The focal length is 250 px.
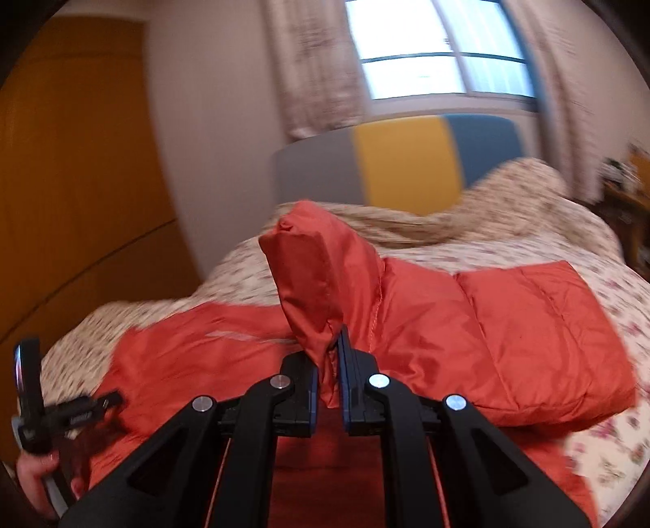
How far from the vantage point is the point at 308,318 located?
10.7cm

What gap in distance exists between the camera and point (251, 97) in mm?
1121

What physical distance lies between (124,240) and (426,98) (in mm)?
1885

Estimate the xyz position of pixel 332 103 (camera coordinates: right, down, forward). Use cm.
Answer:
(3.1, -76.5, 95.2)

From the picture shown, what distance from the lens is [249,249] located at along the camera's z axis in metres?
0.876

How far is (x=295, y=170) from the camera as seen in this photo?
100.6cm

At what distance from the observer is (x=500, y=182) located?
0.786 metres

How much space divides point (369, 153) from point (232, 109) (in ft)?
2.976

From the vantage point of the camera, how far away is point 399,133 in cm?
86.7

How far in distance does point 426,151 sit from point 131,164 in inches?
67.15

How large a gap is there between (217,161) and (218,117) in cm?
28.6

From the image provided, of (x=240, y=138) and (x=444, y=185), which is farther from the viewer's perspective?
(x=240, y=138)

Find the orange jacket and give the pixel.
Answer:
(426, 317)

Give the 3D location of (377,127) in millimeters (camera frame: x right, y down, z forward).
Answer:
(216, -595, 897)

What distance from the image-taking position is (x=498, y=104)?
2.905 feet

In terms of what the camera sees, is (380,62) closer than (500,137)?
No

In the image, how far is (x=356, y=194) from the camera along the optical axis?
0.952 m

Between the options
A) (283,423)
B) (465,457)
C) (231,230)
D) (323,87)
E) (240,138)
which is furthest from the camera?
(231,230)
